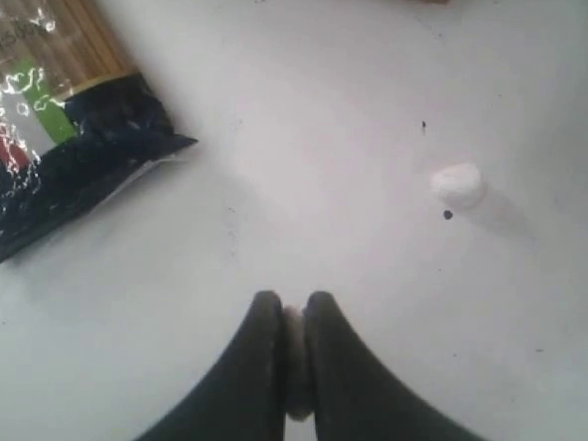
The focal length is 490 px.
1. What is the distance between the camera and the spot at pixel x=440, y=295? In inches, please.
The camera is 8.8 inches from the spot at pixel x=440, y=295.
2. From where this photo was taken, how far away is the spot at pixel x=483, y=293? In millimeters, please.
It's 226 millimeters away.
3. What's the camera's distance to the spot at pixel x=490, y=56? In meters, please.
Close to 0.227 meters.
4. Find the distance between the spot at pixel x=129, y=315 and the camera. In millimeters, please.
About 211 millimeters.
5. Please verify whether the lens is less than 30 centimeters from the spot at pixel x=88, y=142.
Yes
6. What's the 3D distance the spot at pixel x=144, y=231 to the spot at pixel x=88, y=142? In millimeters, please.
Close to 46 millimeters.
